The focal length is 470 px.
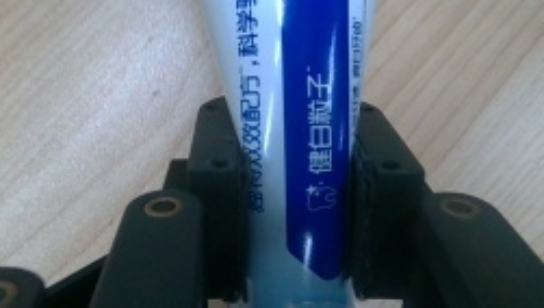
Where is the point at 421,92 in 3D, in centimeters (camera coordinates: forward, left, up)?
(14.5, -4.5, 1.9)

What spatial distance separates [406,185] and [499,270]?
0.021 metres

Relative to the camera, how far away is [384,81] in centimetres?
14.3

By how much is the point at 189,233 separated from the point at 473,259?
0.040 metres

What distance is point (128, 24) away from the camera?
0.135 meters

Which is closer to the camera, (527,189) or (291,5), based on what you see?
(291,5)

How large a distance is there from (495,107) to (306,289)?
0.312ft

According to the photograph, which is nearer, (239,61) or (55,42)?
(239,61)

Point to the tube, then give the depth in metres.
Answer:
(317, 46), 0.081 metres

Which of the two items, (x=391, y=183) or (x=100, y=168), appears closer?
(x=391, y=183)

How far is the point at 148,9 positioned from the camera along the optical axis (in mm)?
135

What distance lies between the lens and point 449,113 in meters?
0.146

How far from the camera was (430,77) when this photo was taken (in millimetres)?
145

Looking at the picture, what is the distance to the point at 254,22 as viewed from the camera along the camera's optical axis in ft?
0.266

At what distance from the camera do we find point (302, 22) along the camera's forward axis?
0.080m

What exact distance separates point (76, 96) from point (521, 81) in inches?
5.30

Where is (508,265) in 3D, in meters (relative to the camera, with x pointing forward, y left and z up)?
(0.065, -0.032, -0.015)

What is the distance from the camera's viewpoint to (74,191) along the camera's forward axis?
134 millimetres
